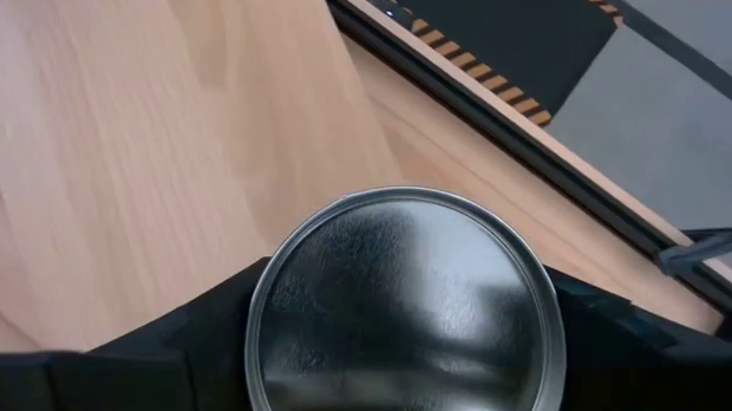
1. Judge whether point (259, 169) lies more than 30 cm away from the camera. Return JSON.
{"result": false}
